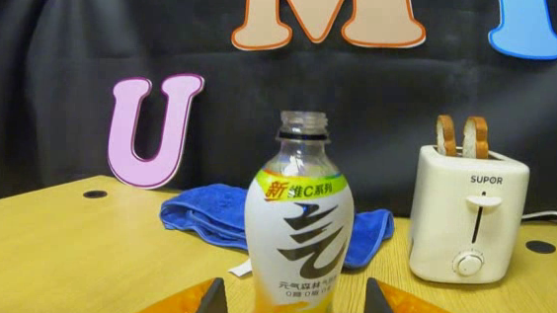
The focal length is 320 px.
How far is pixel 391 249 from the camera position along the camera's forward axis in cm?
44.1

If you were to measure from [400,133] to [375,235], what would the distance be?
0.217 m

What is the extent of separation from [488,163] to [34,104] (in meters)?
1.116

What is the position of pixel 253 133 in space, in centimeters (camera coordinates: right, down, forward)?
(-5.3, -5.3, 65.5)

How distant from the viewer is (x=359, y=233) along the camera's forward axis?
472mm

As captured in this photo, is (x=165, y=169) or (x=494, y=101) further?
(x=165, y=169)

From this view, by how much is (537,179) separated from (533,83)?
0.203 m

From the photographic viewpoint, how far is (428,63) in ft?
1.623

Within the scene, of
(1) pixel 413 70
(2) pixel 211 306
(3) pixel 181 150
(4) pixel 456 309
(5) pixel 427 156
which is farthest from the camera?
(3) pixel 181 150

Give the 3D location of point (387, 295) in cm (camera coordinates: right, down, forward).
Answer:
(4.8, 7.2, 12.5)

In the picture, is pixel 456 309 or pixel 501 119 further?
pixel 501 119

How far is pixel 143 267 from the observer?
1.190ft

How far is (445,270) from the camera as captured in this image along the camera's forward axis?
30.9cm

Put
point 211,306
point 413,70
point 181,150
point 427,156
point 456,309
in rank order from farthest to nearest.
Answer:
1. point 181,150
2. point 413,70
3. point 427,156
4. point 456,309
5. point 211,306

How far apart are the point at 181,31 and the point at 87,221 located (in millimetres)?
511

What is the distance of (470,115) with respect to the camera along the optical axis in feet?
1.585

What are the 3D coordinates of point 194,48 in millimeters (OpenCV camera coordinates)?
(-194, -273, 661)

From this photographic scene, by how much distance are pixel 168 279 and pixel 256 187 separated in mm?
261

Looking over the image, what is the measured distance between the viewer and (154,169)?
72.1 centimetres

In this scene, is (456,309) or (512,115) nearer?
(456,309)

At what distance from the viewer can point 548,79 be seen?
39.9 cm

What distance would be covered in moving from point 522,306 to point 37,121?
1200 mm

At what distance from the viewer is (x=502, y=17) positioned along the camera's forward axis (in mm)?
412
